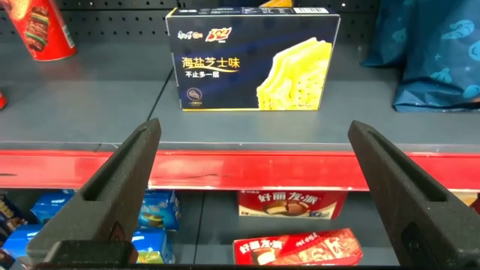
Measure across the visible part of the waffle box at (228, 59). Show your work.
Physical size: about 20.4 cm
Endpoints: (172, 59), (330, 59)
Apparent size = 330 - 172 = 158 px
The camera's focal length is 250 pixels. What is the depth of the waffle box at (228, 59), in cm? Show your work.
Depth = focal length * physical size / apparent size = 250 * 20.4 / 158 = 32.3 cm
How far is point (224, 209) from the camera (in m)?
0.776
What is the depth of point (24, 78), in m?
0.432
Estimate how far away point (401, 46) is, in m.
0.423
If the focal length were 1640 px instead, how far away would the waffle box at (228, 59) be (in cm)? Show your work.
Depth = focal length * physical size / apparent size = 1640 * 20.4 / 158 = 211.7 cm
